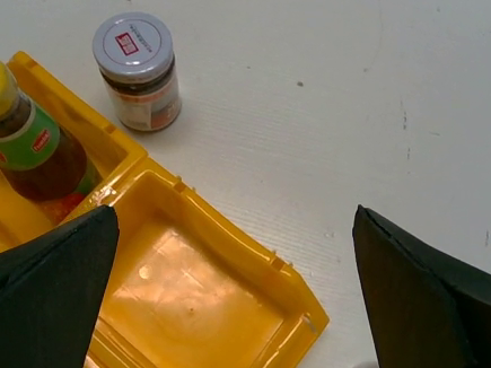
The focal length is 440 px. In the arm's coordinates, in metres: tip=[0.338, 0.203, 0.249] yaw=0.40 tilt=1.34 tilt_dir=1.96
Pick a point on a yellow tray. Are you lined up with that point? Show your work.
Yellow tray: pixel (209, 321)
Spot straight below the gripper: (228, 313)
Error right in the image ≈ -0.014 m
Error up in the image ≈ -0.006 m
Image right, in the arm's axes = (cos(yaw), sin(yaw)) = (cos(0.40), sin(0.40)) = (0.921, 0.389)
Image up, in the arm's axes = (-sin(yaw), cos(yaw)) = (-0.389, 0.921)
Move = error right · image right + error up · image up = -0.014 · (0.921, 0.389) + (-0.006) · (-0.389, 0.921) = (-0.011, -0.011) m
Target = tip + move = (0.338, 0.203) + (-0.011, -0.011) = (0.327, 0.192) m
Distance to move = √((-0.011)² + (-0.011)²) = 0.016 m
Lined up (within 0.02 m)? 0.016 < 0.02, so yes
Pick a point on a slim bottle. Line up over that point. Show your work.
Slim bottle: pixel (43, 161)
Spot straight below the gripper: (228, 313)
Error right in the image ≈ -0.114 m
Error up in the image ≈ 0.068 m
Image right, in the arm's axes = (cos(yaw), sin(yaw)) = (cos(0.40), sin(0.40)) = (0.921, 0.389)
Image up, in the arm's axes = (-sin(yaw), cos(yaw)) = (-0.389, 0.921)
Move = error right · image right + error up · image up = -0.114 · (0.921, 0.389) + 0.068 · (-0.389, 0.921) = (-0.131, 0.018) m
Target = tip + move = (0.338, 0.203) + (-0.131, 0.018) = (0.207, 0.221) m
Distance to move = √((-0.131)² + 0.018²) = 0.132 m
Already lined up (within 0.02 m)? 0.132 ≥ 0.02, so no
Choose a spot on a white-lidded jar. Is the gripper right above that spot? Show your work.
White-lidded jar: pixel (133, 52)
Spot straight below the gripper: (228, 313)
Error right in the image ≈ -0.078 m
Error up in the image ≈ 0.176 m
Image right, in the arm's axes = (cos(yaw), sin(yaw)) = (cos(0.40), sin(0.40)) = (0.921, 0.389)
Image up, in the arm's axes = (-sin(yaw), cos(yaw)) = (-0.389, 0.921)
Move = error right · image right + error up · image up = -0.078 · (0.921, 0.389) + 0.176 · (-0.389, 0.921) = (-0.140, 0.132) m
Target = tip + move = (0.338, 0.203) + (-0.140, 0.132) = (0.198, 0.335) m
Distance to move = √((-0.140)² + 0.132²) = 0.192 m
Lined up (within 0.02 m)? 0.192 ≥ 0.02, so no
